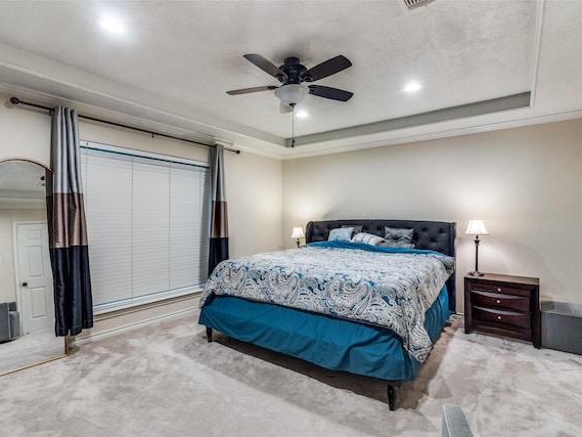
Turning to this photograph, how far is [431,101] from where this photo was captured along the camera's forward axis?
141 inches

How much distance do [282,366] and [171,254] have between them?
2.16m

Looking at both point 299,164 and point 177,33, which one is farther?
point 299,164

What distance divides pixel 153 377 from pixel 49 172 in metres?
2.13

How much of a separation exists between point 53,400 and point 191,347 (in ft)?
3.76

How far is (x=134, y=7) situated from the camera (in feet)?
6.30

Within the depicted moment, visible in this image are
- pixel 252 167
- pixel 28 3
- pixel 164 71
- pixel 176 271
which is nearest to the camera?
pixel 28 3

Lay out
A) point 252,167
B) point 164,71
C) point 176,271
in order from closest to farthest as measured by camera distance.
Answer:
point 164,71, point 176,271, point 252,167

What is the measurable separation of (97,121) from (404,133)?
12.2ft

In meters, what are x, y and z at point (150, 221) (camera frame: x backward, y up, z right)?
(-3.81, -0.04, -1.73)

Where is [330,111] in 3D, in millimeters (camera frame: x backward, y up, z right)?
(-3877, 1320, 486)

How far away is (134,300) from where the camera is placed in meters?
3.64

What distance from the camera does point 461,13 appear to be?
2.03 m

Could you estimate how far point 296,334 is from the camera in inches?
98.7

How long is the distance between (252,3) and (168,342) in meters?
3.08

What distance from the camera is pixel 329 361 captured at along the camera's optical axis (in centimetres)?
232

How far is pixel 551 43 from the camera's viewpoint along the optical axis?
6.79 ft

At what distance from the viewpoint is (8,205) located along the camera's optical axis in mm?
2674

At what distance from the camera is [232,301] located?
120 inches

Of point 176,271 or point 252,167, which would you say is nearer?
point 176,271

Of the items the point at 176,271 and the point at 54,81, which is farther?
the point at 176,271

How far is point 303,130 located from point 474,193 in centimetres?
246

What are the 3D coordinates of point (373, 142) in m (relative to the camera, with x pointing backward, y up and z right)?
(-4.74, 1.13, 1.23)
